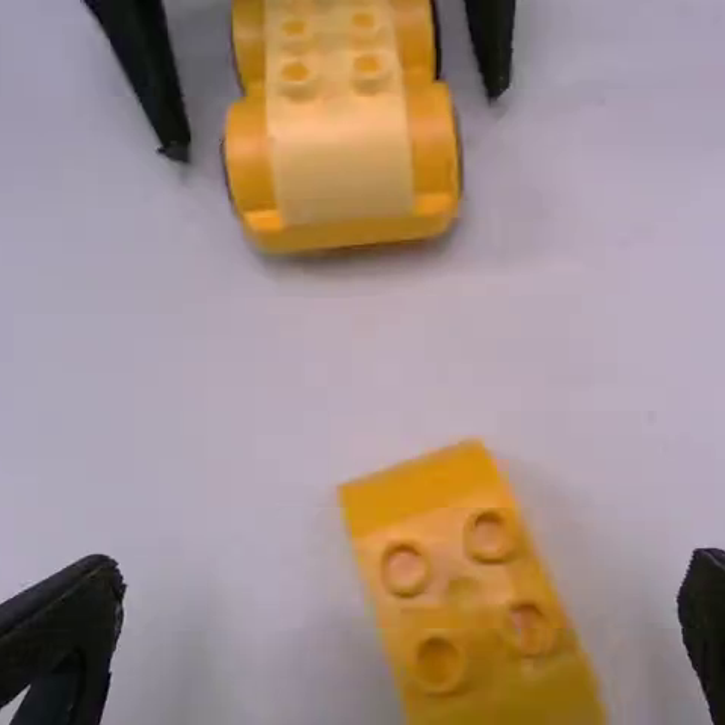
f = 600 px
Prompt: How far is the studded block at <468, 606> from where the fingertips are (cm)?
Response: The gap is 1.4 centimetres.

